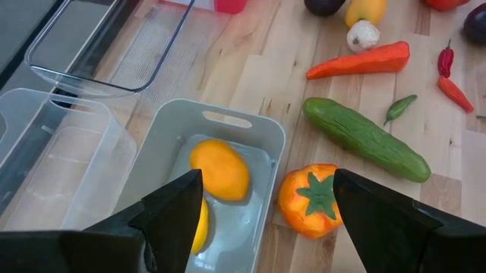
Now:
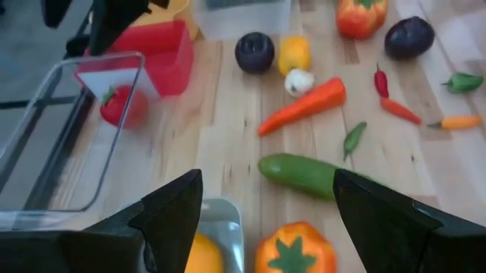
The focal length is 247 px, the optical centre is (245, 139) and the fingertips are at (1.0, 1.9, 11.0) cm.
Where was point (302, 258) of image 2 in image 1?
[329, 193]
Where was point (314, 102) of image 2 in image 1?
[373, 61]
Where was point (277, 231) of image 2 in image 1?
[310, 166]
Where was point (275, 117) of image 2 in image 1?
[327, 64]
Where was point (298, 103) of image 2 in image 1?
[356, 57]
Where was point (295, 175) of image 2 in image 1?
[337, 122]
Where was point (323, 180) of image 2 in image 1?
[363, 135]
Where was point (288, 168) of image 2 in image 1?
[332, 113]
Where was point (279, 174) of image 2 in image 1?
[322, 115]
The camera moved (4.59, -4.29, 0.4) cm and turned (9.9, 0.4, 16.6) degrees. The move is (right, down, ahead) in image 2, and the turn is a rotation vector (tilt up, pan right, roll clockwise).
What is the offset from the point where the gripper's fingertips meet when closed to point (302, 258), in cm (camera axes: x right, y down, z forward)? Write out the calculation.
Same point in image 1: (329, 193)
Lens distortion: small
Corrected for the turn = (329, 193) rotated by (-9.9, -0.4, -16.6) degrees = (350, 211)
Parallax in x = 350 - 302 = 48 px
Pixels from centre = 350 - 245 = 105 px
Depth = (focal length * move right - pixels from centre * move ahead) / parallax = (247 * 4.59 - 105 * 0.4) / 48 = (1133.73 - 42) / 48 = 1091.73 / 48 = 22.7 cm
Right of the camera ≈ 5.3 cm
Down from the camera ≈ 11.1 cm
Offset = (right, down, depth) - fingertips = (5.3, 11.1, 22.7) - (1.0, 1.9, 11.0) = (4.3, 9.2, 11.7) cm
Between the fingers? no
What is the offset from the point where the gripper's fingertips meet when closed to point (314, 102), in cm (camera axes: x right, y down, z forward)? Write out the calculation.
Same point in image 1: (373, 61)
Lens distortion: small
Corrected for the turn = (373, 61) rotated by (-9.9, -0.4, -16.6) degrees = (344, 75)
Parallax in x = 344 - 314 = 30 px
Pixels from centre = 344 - 245 = 99 px
Depth = (focal length * move right - pixels from centre * move ahead) / parallax = (247 * 4.59 - 99 * 0.4) / 30 = (1133.73 - 39.6) / 30 = 1094.13 / 30 = 36.5 cm
Right of the camera ≈ 10.4 cm
Down from the camera ≈ -5.4 cm
Offset = (right, down, depth) - fingertips = (10.4, -5.4, 36.5) - (1.0, 1.9, 11.0) = (9.4, -7.3, 25.5) cm
Between the fingers? no
